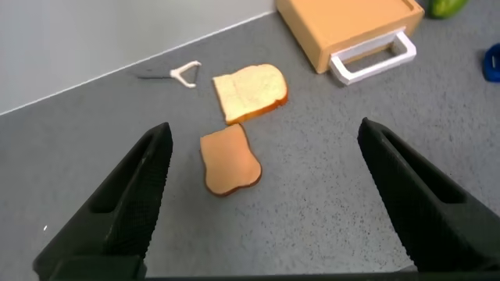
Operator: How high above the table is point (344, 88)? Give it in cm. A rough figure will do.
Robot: Approximately 0cm
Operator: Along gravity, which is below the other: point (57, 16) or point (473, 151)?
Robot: Point (473, 151)
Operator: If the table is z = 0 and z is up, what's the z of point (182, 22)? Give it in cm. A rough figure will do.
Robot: Approximately 5cm
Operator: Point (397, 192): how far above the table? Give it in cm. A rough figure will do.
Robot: Approximately 33cm
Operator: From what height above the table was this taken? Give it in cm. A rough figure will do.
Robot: Approximately 43cm
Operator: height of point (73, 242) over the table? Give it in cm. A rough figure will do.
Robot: Approximately 36cm
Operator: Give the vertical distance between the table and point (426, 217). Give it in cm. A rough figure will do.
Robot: Approximately 35cm
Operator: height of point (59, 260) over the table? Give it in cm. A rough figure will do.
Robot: Approximately 37cm
